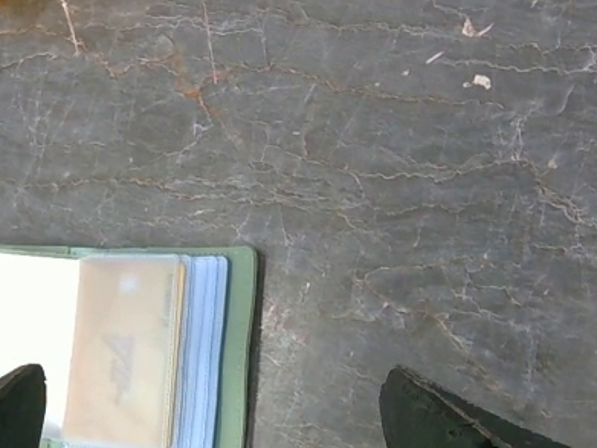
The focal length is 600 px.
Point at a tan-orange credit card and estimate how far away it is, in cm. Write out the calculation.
Location: (132, 295)
Opposite edges: (115, 446), (131, 257)
Size in the image = sqrt((131 - 115)**2 + (446 - 257)**2) = 190 px
Physical size ~ 8.8 cm
Depth = focal length * physical size / size in the image = 600 * 8.8 / 190 = 27.8 cm
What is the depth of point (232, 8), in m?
0.298
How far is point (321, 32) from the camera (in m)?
0.279
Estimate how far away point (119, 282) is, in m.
0.282
